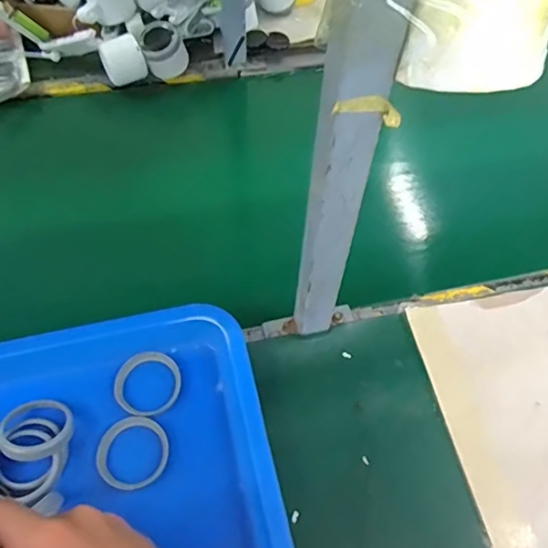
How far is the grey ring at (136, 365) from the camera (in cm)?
49.2
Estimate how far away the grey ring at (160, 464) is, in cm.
45.8
